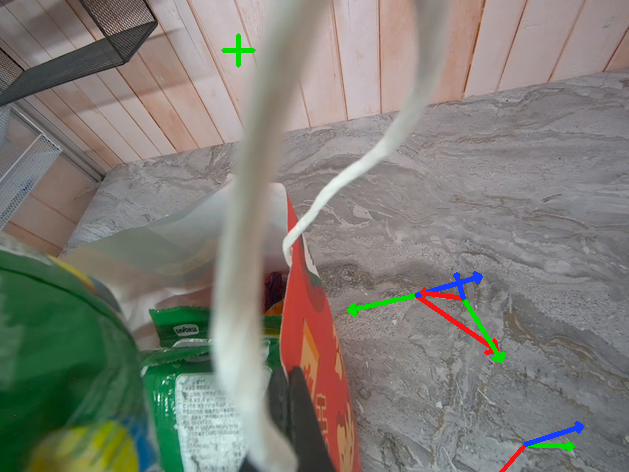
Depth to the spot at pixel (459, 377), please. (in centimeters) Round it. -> 30cm.
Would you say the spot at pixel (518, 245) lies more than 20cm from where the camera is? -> Yes.
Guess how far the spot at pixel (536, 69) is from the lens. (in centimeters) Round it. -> 46cm.
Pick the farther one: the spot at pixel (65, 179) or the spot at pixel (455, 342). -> The spot at pixel (65, 179).
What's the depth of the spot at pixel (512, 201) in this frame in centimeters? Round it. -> 39cm.
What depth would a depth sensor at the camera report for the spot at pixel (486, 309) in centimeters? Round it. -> 33cm.
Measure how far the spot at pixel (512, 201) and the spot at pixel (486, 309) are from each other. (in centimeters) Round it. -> 15cm.
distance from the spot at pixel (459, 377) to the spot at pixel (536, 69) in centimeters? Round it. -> 47cm.
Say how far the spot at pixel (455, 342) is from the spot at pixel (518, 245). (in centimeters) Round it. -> 14cm.
